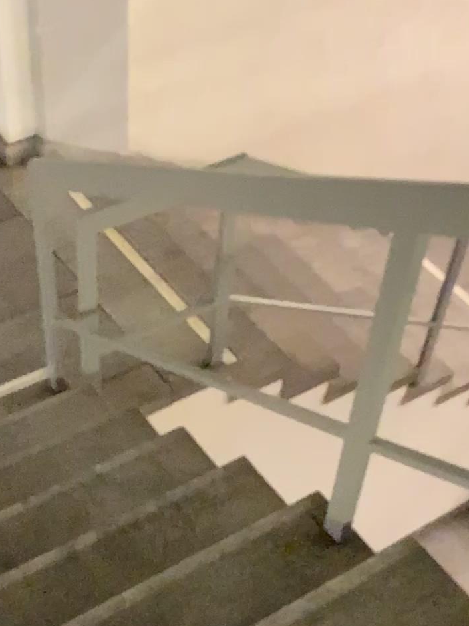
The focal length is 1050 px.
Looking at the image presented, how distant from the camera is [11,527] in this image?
8.79 ft

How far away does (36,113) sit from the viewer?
4.81m

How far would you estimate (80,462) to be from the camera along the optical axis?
3.01 meters

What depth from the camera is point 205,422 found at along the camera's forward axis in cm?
394

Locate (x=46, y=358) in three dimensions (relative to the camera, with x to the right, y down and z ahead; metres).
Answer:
(-0.62, 0.15, 3.45)

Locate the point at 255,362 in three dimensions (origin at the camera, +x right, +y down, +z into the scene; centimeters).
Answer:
(9, 21, 444)

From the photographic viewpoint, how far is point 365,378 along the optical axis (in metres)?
1.97

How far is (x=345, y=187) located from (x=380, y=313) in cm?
23

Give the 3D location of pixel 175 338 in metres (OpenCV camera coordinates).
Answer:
(-0.21, 0.09, 3.74)

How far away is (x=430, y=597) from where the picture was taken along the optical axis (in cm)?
205

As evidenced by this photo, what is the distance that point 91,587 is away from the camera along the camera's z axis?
7.56 feet

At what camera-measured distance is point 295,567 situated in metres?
2.25

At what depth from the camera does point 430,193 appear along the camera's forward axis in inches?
66.3
